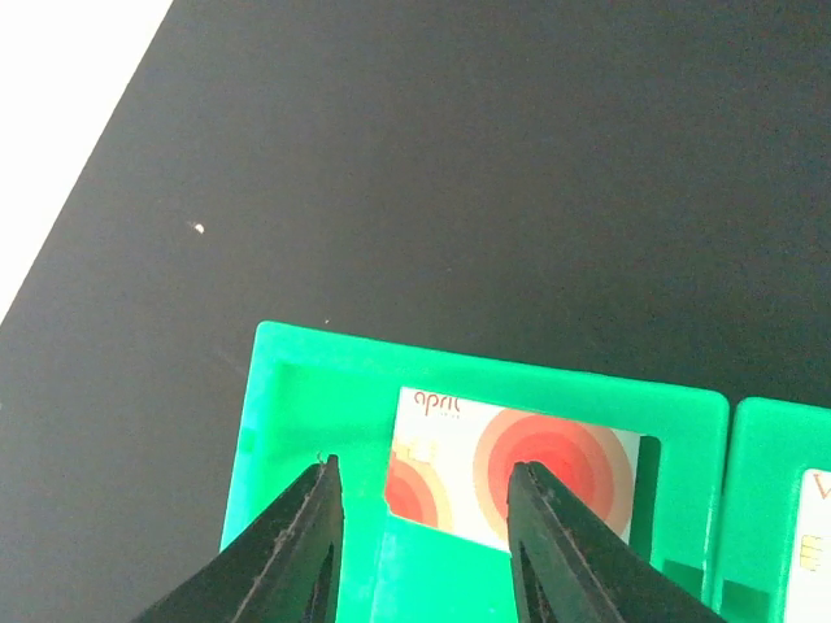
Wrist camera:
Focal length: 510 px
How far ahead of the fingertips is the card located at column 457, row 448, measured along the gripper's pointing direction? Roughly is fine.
0.08 m

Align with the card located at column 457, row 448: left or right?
right

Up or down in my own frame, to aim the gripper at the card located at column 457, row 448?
down

